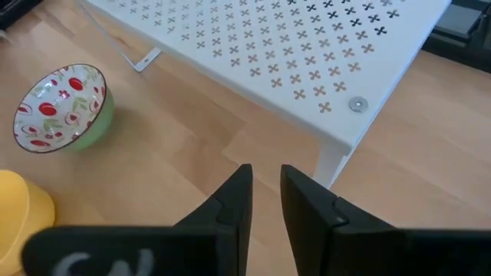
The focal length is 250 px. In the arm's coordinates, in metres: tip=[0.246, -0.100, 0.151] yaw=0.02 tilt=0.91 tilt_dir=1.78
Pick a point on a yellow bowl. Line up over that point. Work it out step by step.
Yellow bowl: pixel (33, 219)
Going straight down, the gripper lands at: (291, 235)
Gap right in the image ≈ -0.270 m
Gap up in the image ≈ 0.020 m
Image right, in the arm's axes = (cos(yaw), sin(yaw)) = (cos(0.02), sin(0.02)) = (1.000, 0.020)
Image up, in the arm's axes = (-sin(yaw), cos(yaw)) = (-0.020, 1.000)
Move = gap right × image right + gap up × image up = -0.270 × (1.000, 0.020) + 0.020 × (-0.020, 1.000) = (-0.270, 0.015) m
Target = tip + move = (0.246, -0.100) + (-0.270, 0.015) = (-0.024, -0.085) m
Distance to move = √((-0.270)² + 0.015²) = 0.270 m
Lined up before the move (within 0.02 m)? 0.270 ≥ 0.02, so no
